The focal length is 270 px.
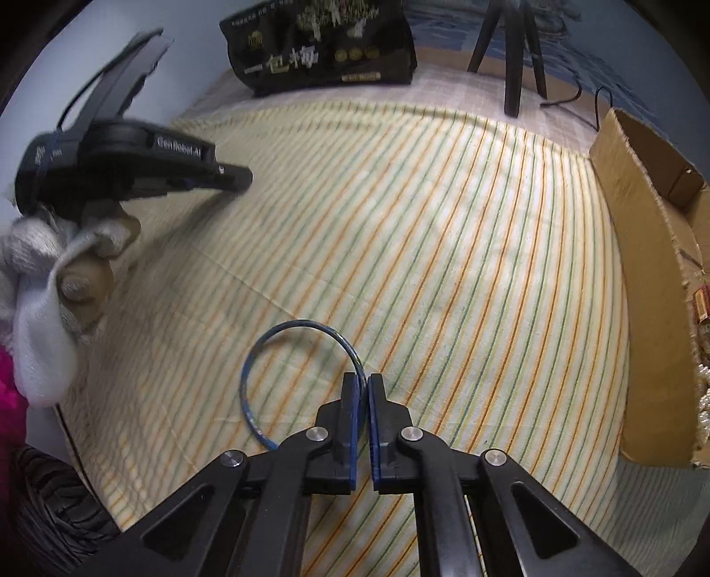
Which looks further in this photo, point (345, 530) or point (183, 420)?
point (183, 420)

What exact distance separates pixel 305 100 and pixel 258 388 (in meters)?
0.314

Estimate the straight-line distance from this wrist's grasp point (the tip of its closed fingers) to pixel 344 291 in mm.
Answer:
51

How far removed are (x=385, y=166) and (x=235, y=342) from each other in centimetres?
15.9

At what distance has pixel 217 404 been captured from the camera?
5.61 inches

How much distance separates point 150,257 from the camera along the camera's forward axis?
20.1 centimetres

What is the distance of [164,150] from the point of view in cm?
9.7

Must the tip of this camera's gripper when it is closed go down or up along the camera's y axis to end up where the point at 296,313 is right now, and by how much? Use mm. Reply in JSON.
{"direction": "up", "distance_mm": 34}

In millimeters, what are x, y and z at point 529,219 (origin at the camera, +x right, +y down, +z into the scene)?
(112, -58, 146)

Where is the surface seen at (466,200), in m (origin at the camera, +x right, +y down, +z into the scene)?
(0.072, -0.071, 0.159)

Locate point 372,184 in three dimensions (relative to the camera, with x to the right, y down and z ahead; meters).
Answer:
(0.010, -0.086, 0.176)

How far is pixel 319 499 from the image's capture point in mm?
114

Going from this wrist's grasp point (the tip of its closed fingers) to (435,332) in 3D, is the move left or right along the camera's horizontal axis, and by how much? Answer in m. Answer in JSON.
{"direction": "right", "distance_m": 0.038}

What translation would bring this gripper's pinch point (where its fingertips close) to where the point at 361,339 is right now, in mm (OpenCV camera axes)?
(1, -21, 11)

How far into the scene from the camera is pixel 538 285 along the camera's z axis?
131 mm

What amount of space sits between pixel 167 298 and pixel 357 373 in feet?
0.536

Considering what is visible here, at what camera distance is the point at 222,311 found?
0.536 feet

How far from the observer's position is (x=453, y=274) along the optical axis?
0.467 ft

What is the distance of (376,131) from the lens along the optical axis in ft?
0.654

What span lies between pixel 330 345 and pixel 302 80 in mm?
338

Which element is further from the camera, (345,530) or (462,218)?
(462,218)

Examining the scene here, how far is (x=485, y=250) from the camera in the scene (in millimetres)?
144

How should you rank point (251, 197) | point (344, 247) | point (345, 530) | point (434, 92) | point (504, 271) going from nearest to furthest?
point (345, 530) < point (504, 271) < point (344, 247) < point (251, 197) < point (434, 92)

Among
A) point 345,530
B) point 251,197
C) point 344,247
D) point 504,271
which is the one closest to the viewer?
point 345,530

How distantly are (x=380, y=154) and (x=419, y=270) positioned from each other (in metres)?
0.107

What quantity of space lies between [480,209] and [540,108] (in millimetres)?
220

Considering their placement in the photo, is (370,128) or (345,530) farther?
(370,128)
